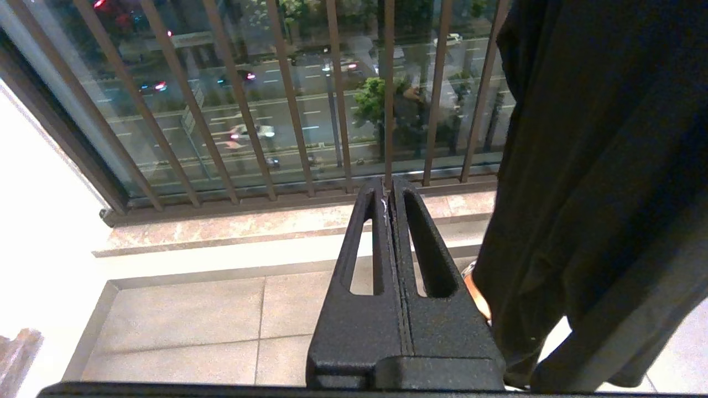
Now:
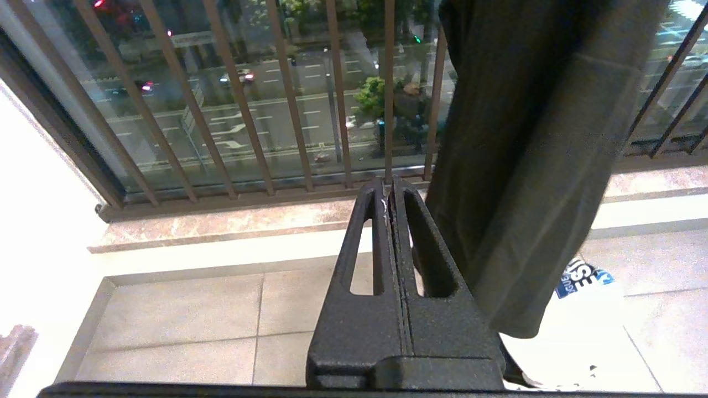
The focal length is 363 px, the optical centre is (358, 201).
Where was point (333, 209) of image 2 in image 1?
[334, 214]
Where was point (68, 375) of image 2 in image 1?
[73, 377]
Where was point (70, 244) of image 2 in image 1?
[75, 249]
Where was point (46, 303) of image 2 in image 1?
[52, 307]
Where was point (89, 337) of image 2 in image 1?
[93, 340]
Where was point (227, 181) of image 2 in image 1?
[229, 186]
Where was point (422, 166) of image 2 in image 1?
[422, 171]
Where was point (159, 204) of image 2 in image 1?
[162, 209]
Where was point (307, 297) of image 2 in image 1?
[308, 300]
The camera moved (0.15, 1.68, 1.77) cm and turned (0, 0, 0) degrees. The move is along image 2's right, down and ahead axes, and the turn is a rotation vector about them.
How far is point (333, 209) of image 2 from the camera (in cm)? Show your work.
In image 1: (334, 214)
Lens distortion: small
Corrected for the turn = (334, 214) rotated by (0, 0, 0) degrees = (334, 214)
Disparity in y = 214 - 209 = 5 px, too small to triangulate
Estimated depth ~ 118.3 cm
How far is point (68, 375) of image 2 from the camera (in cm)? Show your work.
In image 1: (73, 377)
Lens distortion: small
Corrected for the turn = (73, 377) rotated by (0, 0, 0) degrees = (73, 377)
Disparity in x = 73 - 68 = 5 px, too small to triangulate
Estimated depth ~ 110.0 cm
